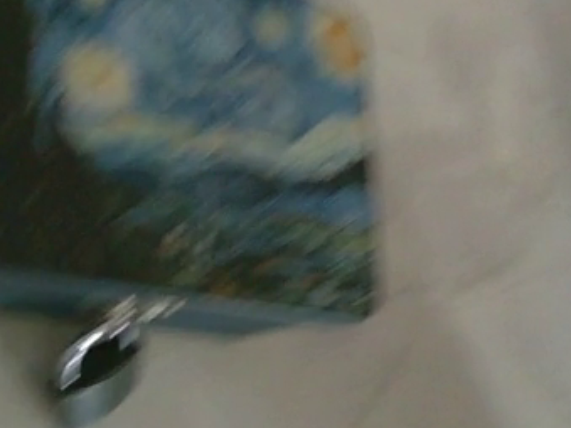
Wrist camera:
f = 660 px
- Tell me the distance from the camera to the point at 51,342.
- Roughly 23.7 centimeters from the viewpoint.
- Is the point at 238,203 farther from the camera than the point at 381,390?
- Nope
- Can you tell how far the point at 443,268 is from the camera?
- Roughly 38.7 centimeters from the viewpoint.
